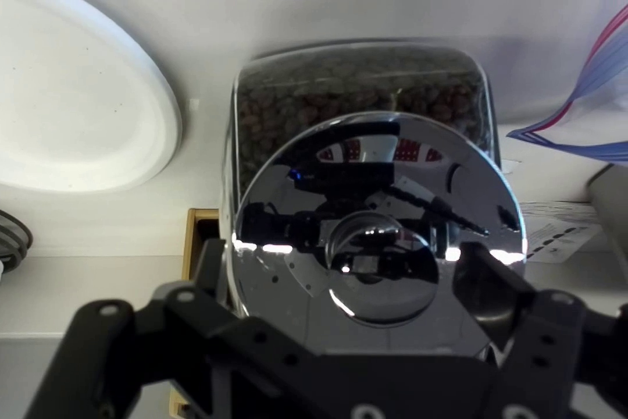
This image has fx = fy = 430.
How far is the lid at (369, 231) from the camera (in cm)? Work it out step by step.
True span ≈ 12.0 cm
Edges: (234, 229), (524, 235)
Span in the image = √((524 - 234)² + (235 - 229)²) = 290 px
Distance from the camera = focal length · true span / span in the image = 430 · 12.0 / 290 = 17.8 cm
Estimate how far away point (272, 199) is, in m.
0.184
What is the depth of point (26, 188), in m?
0.398
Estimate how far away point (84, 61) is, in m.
0.290
